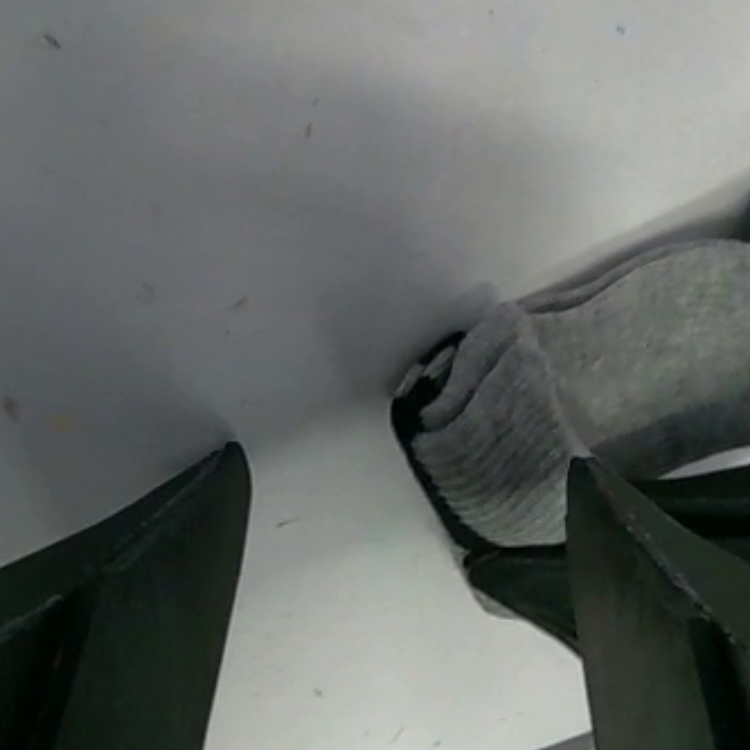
Question: Do we move right or left to line up with the grey sock at (708,347)?
Answer: right

Question: Please estimate how far the grey sock at (708,347) lies ahead of the gripper tips along its pointing axis.
Answer: 48 millimetres

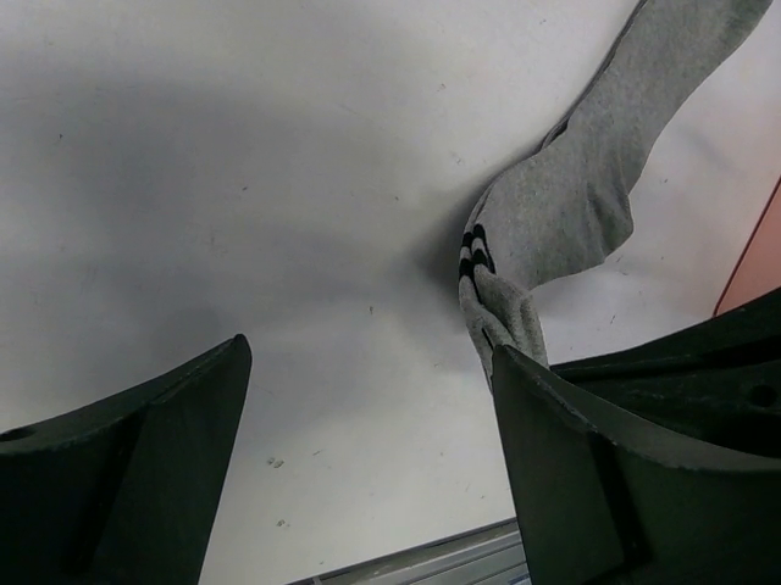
Question: Do we move right or left to line up with the grey sock at (552,216)?
Answer: right

Question: Please estimate how far the grey sock at (552,216) lies ahead of the gripper tips along its pointing axis.
Answer: 119 millimetres

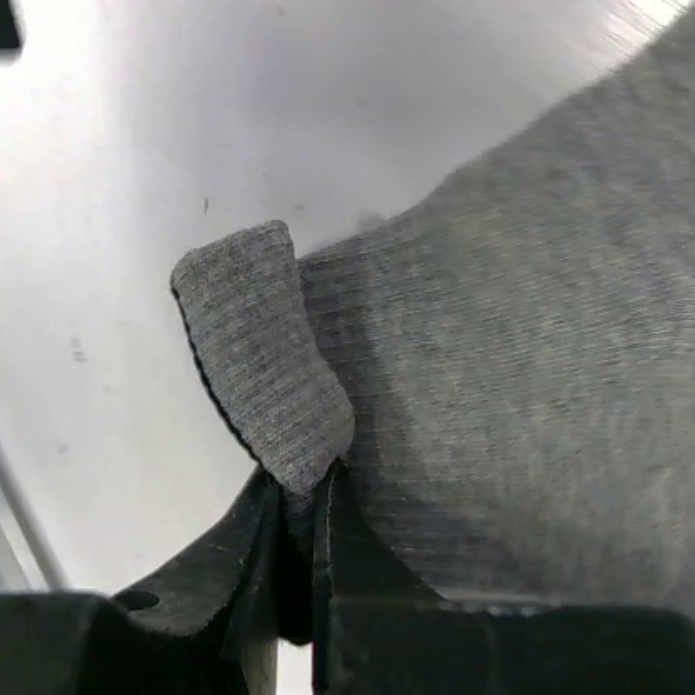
Question: Do we move right or left to line up with the grey sock at (587,350)?
Answer: right

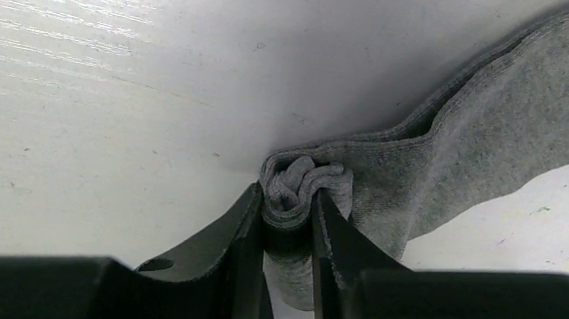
Question: Do we move right or left to line up with the grey sock at (534,107)?
Answer: right

